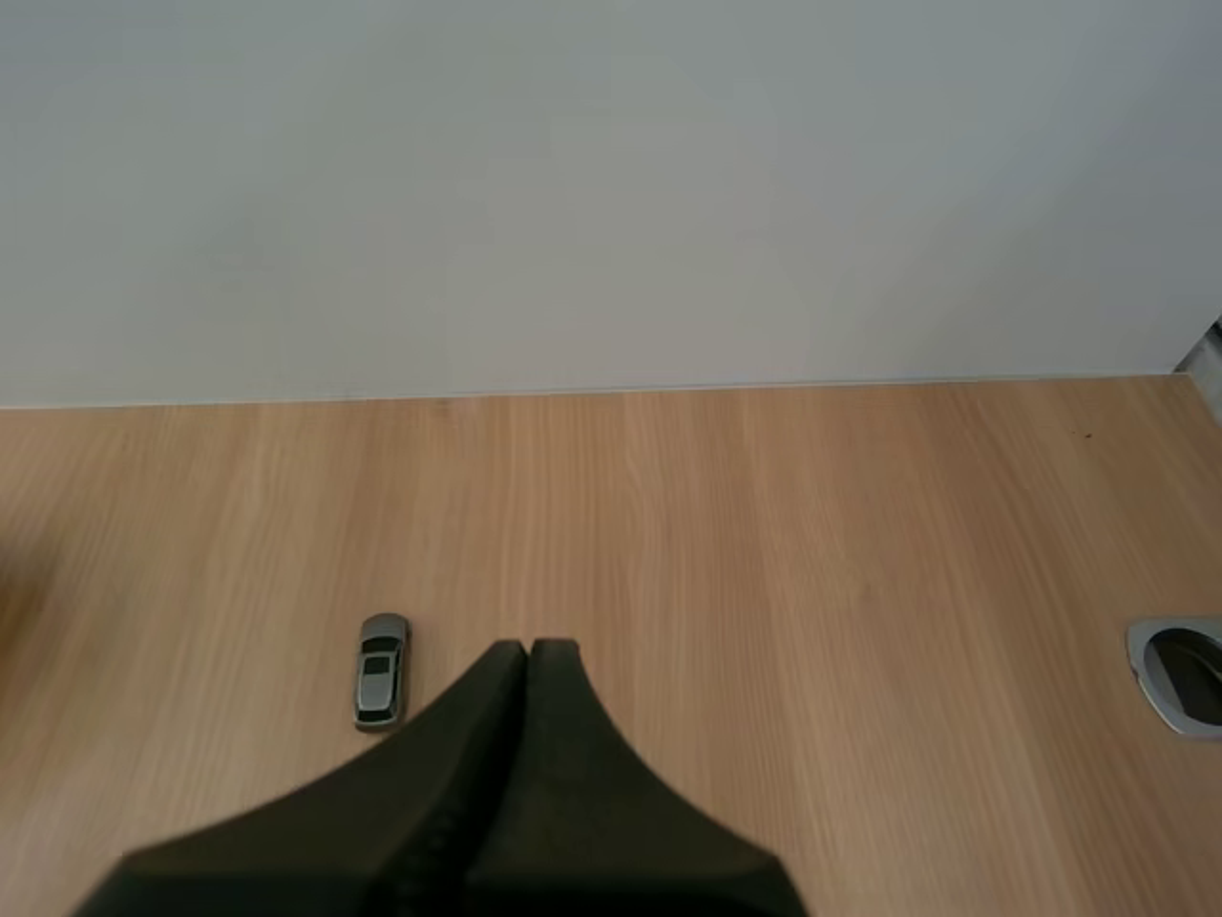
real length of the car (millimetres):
65
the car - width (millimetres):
24
